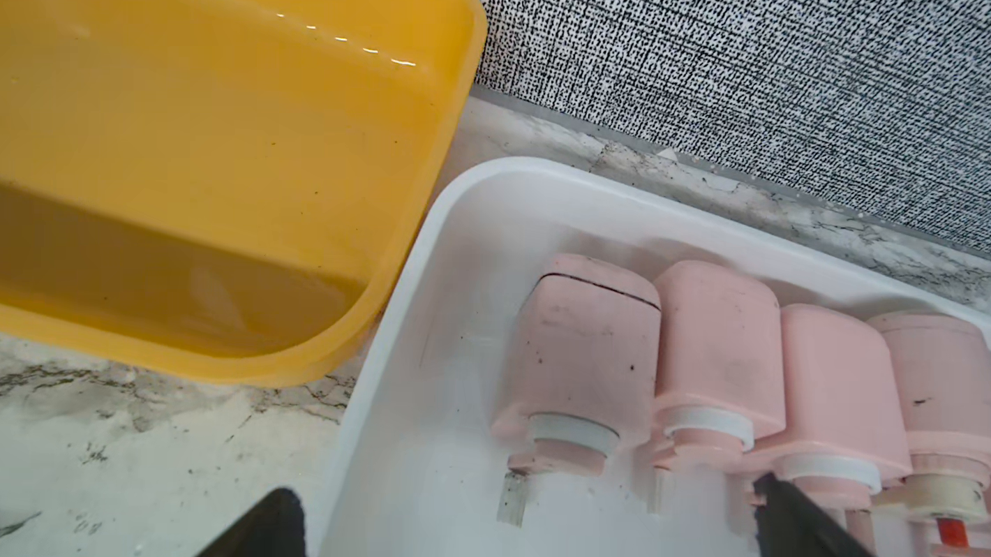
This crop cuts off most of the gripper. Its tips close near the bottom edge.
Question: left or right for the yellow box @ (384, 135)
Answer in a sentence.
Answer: To line up with the yellow box @ (384, 135), the gripper must shift left.

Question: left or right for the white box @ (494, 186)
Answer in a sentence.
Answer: To line up with the white box @ (494, 186), the gripper must shift left.

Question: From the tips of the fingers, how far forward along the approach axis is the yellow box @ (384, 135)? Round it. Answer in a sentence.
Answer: The approach depth from the fingertips to the yellow box @ (384, 135) is about 25 cm.

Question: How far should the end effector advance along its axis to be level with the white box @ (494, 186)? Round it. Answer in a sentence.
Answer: The gripper's remaining advance to be level with the white box @ (494, 186) is 15 cm.

